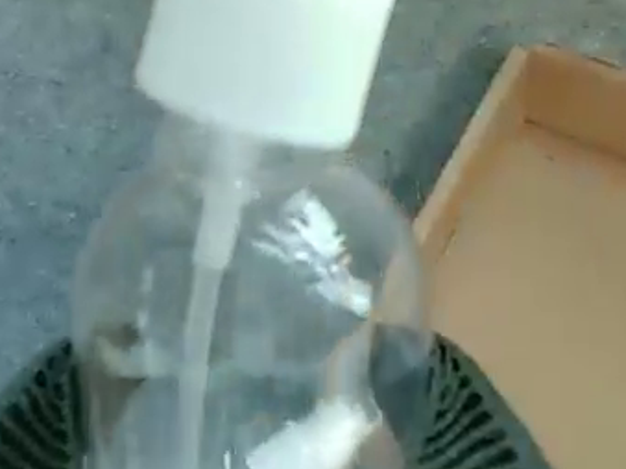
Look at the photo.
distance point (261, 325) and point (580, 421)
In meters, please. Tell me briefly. Straight-line distance, point (261, 325) to point (580, 421): 0.199 m.
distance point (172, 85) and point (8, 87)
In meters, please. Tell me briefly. Straight-line distance, point (172, 85) to point (8, 87): 0.285 m.
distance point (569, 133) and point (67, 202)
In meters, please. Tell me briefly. Straight-line distance, point (569, 133) to point (67, 202): 0.193 m.
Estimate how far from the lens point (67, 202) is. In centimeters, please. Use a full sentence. Point (67, 202) sits 32.2 cm from the camera.
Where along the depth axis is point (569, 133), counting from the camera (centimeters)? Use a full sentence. The estimated depth of point (569, 133) from the camera is 31.3 cm.
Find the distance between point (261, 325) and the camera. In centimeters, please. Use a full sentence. Looking through the camera, point (261, 325) is about 10.2 cm away.
